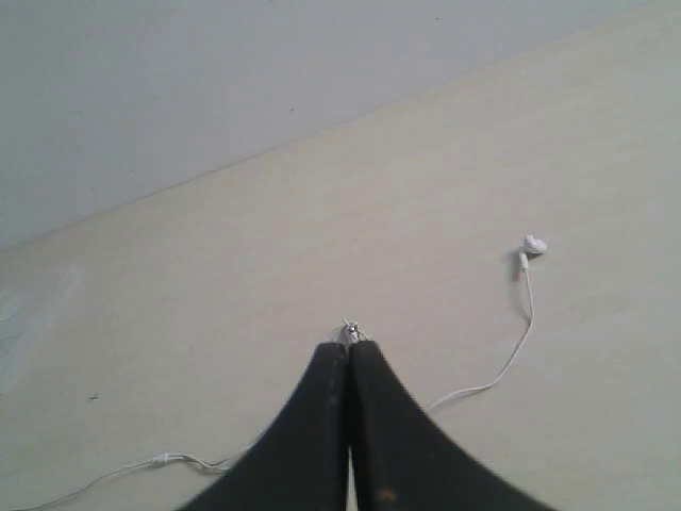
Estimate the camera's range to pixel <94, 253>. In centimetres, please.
64.2
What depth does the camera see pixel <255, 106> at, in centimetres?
69.4
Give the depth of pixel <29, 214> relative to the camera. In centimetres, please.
78.6
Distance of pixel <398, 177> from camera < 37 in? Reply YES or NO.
YES
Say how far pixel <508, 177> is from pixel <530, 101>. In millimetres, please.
141
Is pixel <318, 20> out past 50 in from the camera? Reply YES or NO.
NO
